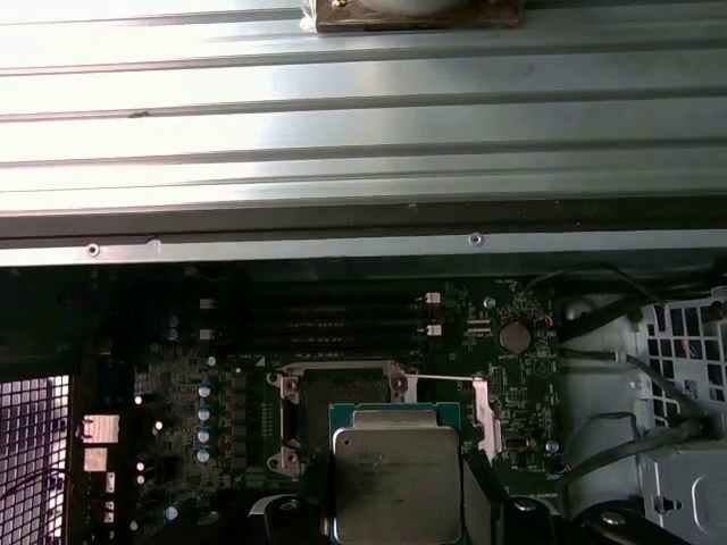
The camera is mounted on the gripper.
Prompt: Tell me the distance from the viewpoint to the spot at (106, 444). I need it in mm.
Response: Roughly 275 mm.

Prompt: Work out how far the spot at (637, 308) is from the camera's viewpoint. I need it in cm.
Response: The spot at (637, 308) sits about 30.6 cm away.

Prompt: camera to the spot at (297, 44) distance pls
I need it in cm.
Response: That's 35.4 cm.

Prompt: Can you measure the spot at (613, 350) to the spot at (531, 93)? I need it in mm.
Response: That's roughly 199 mm.

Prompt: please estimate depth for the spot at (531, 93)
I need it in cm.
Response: It's roughly 34.0 cm from the lens.

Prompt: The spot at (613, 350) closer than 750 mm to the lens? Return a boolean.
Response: True

